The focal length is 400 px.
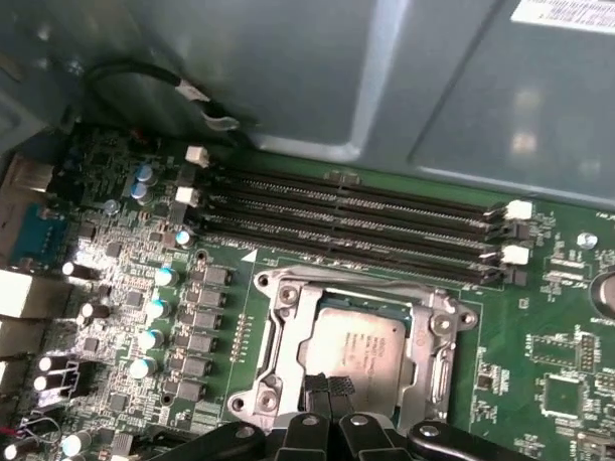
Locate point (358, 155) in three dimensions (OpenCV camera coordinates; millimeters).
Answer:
(24, -36, 190)

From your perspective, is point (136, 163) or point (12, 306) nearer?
point (12, 306)

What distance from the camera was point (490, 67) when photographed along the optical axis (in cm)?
11.6

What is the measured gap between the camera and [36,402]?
0.573 feet

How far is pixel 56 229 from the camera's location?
0.190 metres

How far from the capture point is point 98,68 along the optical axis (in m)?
0.147

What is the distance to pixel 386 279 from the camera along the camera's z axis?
18.5 cm

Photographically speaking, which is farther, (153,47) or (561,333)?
(561,333)

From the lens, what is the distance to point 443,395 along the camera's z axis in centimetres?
16.8

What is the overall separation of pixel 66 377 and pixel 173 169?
10.6cm

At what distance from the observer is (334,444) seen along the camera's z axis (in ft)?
0.360

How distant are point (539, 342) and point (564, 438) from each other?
40mm

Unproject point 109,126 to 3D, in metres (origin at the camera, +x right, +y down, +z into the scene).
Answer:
(-0.103, -0.054, 0.205)

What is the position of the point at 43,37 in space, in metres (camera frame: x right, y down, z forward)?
(-0.092, -0.067, 0.138)

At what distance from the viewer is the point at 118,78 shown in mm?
154

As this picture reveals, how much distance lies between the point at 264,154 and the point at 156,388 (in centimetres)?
12.1

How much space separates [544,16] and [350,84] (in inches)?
2.45

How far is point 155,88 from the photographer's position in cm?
16.1

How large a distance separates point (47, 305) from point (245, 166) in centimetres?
10.9

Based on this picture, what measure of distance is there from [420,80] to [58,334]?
0.188m
